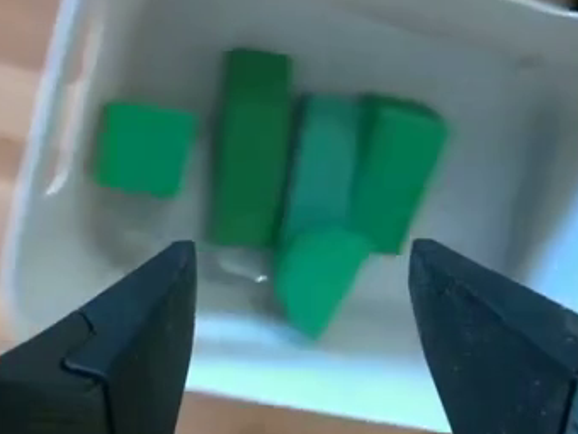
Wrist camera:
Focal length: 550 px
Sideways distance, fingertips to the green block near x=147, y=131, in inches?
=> left: 2.0 inches
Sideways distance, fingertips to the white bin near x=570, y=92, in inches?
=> right: 4.4 inches
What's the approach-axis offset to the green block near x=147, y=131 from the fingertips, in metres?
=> about 0.091 metres
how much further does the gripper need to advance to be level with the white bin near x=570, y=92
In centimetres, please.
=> about 11.8 centimetres
